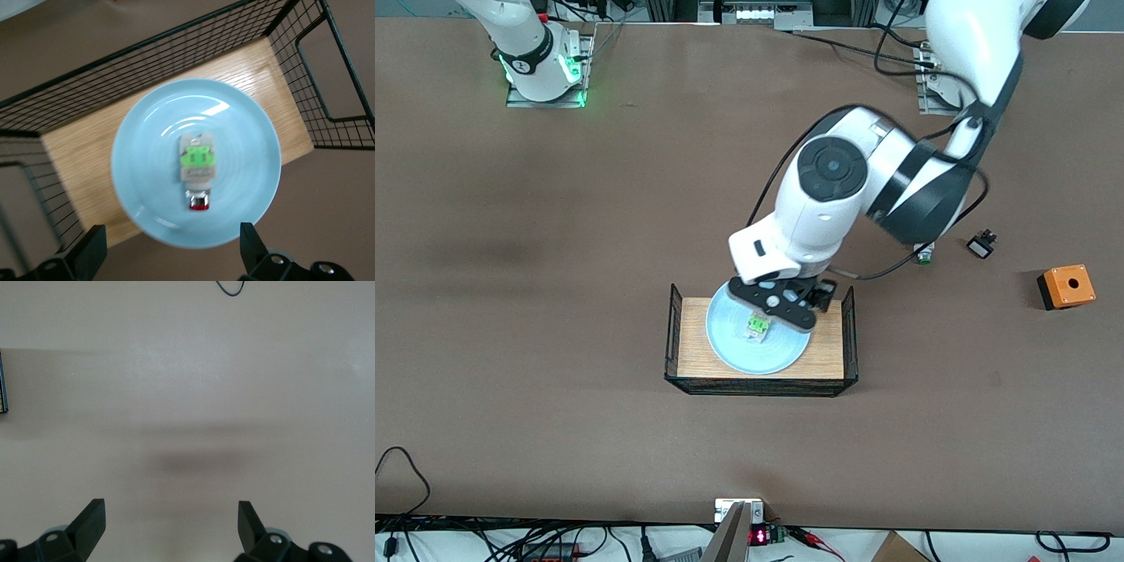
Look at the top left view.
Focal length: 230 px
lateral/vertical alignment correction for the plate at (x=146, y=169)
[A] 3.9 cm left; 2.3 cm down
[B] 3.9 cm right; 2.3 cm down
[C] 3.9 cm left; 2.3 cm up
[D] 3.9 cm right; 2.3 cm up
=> C
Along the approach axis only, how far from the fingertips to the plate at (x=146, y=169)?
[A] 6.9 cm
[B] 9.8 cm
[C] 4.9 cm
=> B
